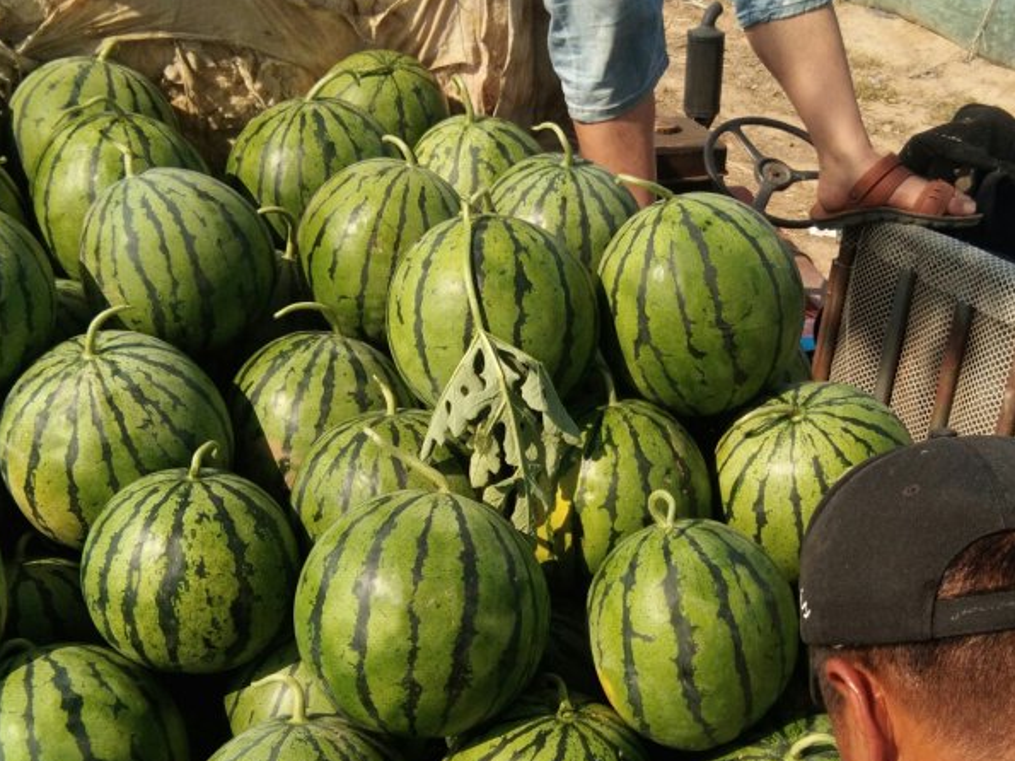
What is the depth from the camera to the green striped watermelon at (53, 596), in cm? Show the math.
Edge pixels: (36, 535), (36, 645)
Physical span across the view ≈ 21.1 cm
Span in the image = 645 − 535 = 110 px
Focal length ≈ 1490 px
Distance = focal length × physical span / span in the image = 1490 × 21.1 / 110 = 285.8 cm
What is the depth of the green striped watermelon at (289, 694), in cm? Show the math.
Edge pixels: (230, 731), (319, 678)
Physical span across the view ≈ 18.5 cm
Span in the image = √((319 − 230)² + (731 − 678)²) = 104 px
Distance = focal length × physical span / span in the image = 1490 × 18.5 / 104 = 265.0 cm
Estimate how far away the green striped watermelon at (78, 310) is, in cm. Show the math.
Edge pixels: (58, 278), (58, 342)
Physical span across the view ≈ 14.5 cm
Span in the image = 342 − 278 = 64 px
Distance = focal length × physical span / span in the image = 1490 × 14.5 / 64 = 337.6 cm
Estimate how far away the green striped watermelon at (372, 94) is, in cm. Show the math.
Edge pixels: (336, 63), (446, 118)
Physical span across the view ≈ 34.3 cm
Span in the image = √((446 − 336)² + (118 − 63)²) = 123 px
Distance = focal length × physical span / span in the image = 1490 × 34.3 / 123 = 415.5 cm
